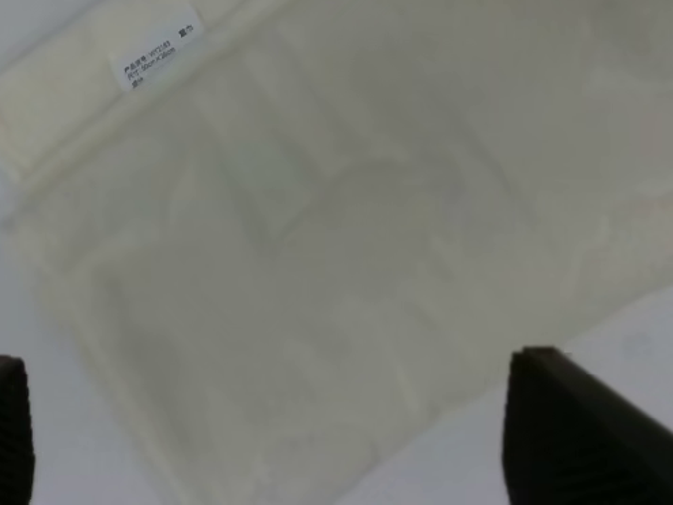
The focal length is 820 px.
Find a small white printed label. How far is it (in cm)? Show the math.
Position in the image: (155, 64)
Edge pixels: (117, 80), (199, 19)
Span in the image = sqrt((199 - 117)**2 + (80 - 19)**2) = 102 px
Real span ~ 2.9 cm
Depth = focal length * real span / span in the image = 820 * 2.9 / 102 = 23.3 cm
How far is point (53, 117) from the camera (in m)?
0.23
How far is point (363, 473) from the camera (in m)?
0.23
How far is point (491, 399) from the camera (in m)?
0.23
